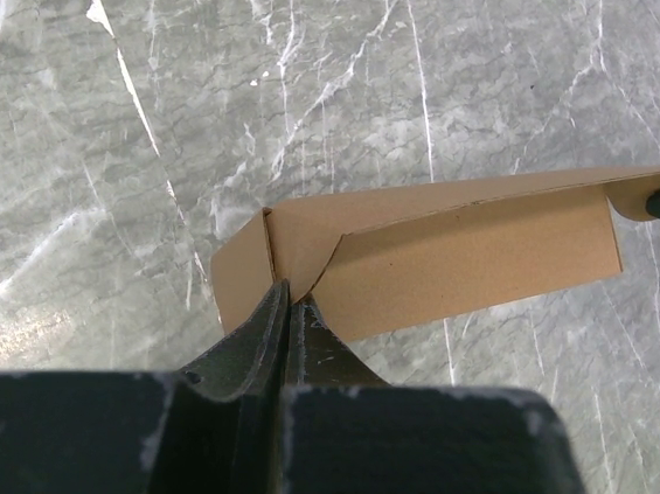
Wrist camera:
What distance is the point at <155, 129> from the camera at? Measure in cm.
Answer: 23.9 cm
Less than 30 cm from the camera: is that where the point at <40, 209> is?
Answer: yes
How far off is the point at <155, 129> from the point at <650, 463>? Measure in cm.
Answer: 40.6 cm
